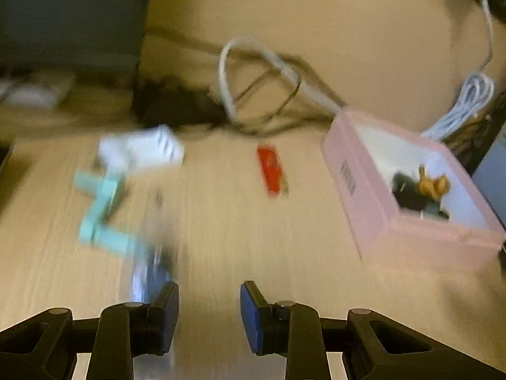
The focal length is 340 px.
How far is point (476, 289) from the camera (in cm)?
31.8
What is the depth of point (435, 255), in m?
0.31
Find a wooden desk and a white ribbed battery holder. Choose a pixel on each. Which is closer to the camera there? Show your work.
Wooden desk: pixel (299, 252), depth ≈ 30.8 cm
White ribbed battery holder: pixel (141, 150), depth ≈ 34.8 cm
Comparison: 30.8 < 34.8
Answer: wooden desk
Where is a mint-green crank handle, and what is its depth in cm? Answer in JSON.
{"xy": [96, 214], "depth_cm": 26.5}
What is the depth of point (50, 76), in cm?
39.9
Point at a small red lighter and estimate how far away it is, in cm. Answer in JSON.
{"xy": [272, 176], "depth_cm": 36.7}
